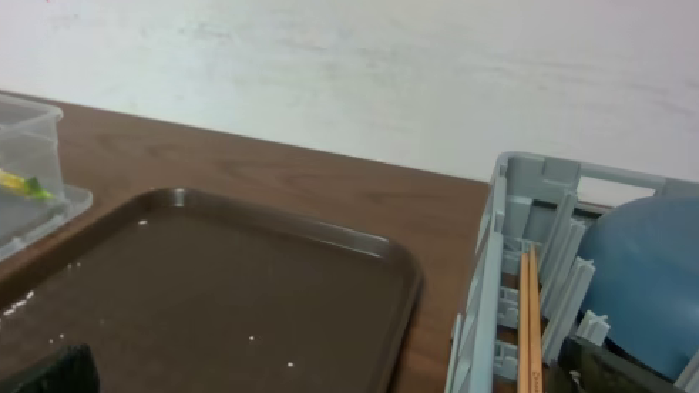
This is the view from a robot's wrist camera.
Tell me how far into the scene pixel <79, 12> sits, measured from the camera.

680 millimeters

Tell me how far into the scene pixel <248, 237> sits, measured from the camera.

444 millimeters

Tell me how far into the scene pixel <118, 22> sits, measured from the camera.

668 millimeters

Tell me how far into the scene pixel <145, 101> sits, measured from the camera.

712 millimeters

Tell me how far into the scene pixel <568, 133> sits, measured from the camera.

563 millimeters

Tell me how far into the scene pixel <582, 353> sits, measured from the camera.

88 millimeters

